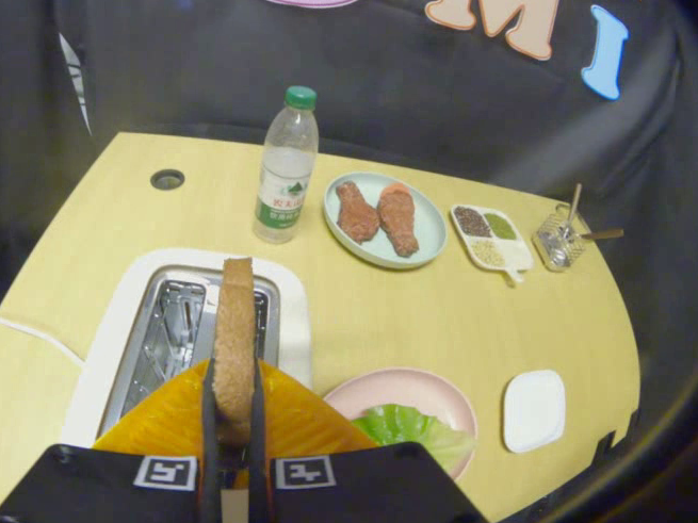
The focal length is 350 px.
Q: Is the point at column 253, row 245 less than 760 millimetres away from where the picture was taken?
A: Yes.
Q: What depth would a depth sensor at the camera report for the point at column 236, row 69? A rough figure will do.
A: 583 millimetres.
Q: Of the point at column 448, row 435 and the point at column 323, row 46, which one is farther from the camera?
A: The point at column 323, row 46.
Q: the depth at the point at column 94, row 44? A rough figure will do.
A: 420 millimetres.
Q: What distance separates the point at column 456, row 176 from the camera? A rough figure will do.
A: 877 millimetres.
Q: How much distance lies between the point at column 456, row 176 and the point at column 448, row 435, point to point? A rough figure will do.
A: 741 millimetres.
